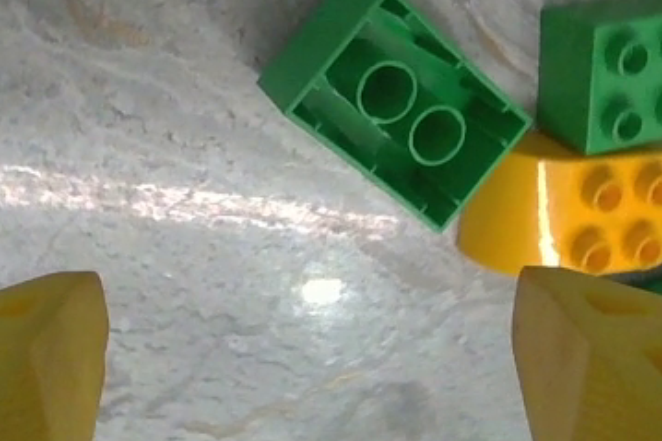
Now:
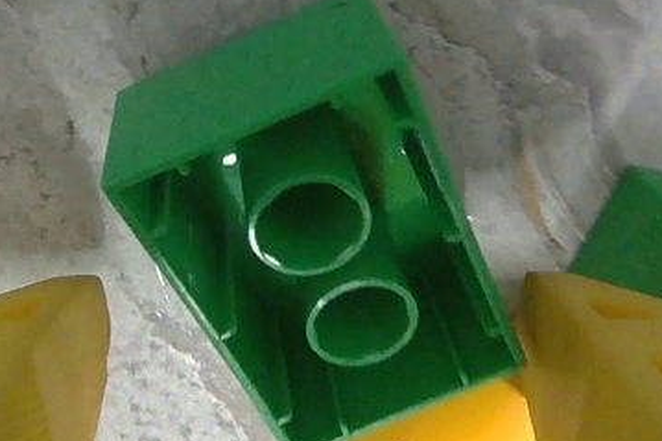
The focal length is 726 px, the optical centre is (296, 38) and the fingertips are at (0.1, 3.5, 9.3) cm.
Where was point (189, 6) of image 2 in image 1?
[269, 18]
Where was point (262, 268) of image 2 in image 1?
[373, 127]
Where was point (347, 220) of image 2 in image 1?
[403, 81]
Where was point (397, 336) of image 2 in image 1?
[458, 136]
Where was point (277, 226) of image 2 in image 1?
[371, 99]
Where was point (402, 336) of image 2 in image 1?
[461, 134]
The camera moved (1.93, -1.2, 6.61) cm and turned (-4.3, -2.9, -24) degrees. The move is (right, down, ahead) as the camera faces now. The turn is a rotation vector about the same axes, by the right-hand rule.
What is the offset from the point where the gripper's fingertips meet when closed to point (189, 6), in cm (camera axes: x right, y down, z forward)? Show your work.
Match in image 1: (269, 18)
Lens distortion: small
With the camera's turn undone = (269, 18) rotated by (4.3, 2.9, 24) degrees = (326, -37)
Shift in x = 326 - 189 = 137 px
Pixels from centre = 326 - 296 = 30 px
Depth = (focal length * move right - pixels from centre * move ahead) / shift = (726 * 1.93 - 30 * 6.61) / 137 = (1401.18 - 198.3) / 137 = 1202.88 / 137 = 8.8 cm
Right of the camera = (x - centre x) * depth / focal length = (189 - 296) * 8.8 / 726 = -1.3 cm
Down from the camera = (y - centre y) * depth / focal length = (6 - 38) * 8.8 / 726 = -0.4 cm
Offset = (right, down, depth) - fingertips = (-1.3, -0.4, 8.8) - (0.1, 3.5, 9.3) = (-1.4, -3.9, -0.5) cm
Is that point where the fingertips would close? no
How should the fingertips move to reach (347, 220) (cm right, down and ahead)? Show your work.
Match in image 1: (403, 81)
Lens distortion: small
With the camera's turn undone = (403, 81) rotated by (4.3, 2.9, 24) degrees = (424, 76)
Shift in y = 76 - 220 = -144 px
Pixels from centre = 76 - 38 = 38 px
Depth = (focal length * move down - pixels from centre * move ahead) / shift = (726 * (-1.2) - 38 * 6.61) / (-144) = (-871.2 - 251.18) / (-144) = -1122.38 / (-144) = 7.8 cm
Right of the camera = (x - centre x) * depth / focal length = (347 - 296) * 7.8 / 726 = 0.5 cm
Down from the camera = (y - centre y) * depth / focal length = (220 - 38) * 7.8 / 726 = 2.0 cm
Offset = (right, down, depth) - fingertips = (0.5, 2.0, 7.8) - (0.1, 3.5, 9.3) = (0.4, -1.5, -1.5) cm
Is that point where the fingertips would close? no
